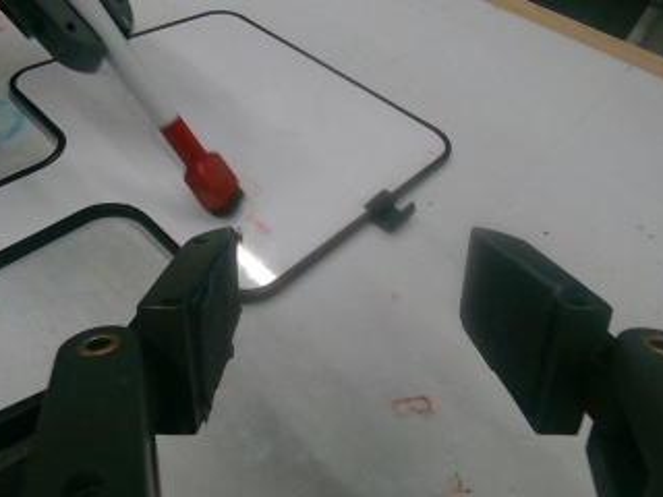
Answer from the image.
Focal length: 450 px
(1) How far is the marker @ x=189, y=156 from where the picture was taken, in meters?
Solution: It's roughly 0.178 meters from the lens.
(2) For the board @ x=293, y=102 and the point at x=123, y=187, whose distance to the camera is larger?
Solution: The board @ x=293, y=102.
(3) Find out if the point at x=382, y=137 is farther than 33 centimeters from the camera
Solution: No.
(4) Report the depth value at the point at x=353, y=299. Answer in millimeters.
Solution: About 184 millimeters from the camera.
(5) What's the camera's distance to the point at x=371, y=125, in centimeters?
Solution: Maybe 25.7 centimeters.
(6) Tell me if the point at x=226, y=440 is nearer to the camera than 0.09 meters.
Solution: No.
